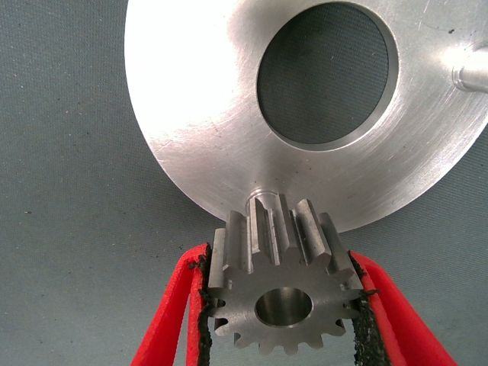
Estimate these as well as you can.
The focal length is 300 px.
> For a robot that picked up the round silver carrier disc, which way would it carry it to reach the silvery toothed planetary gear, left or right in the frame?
Right.
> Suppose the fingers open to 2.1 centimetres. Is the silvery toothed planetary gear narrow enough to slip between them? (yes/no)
No.
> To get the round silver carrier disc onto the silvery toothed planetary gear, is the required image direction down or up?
Down.
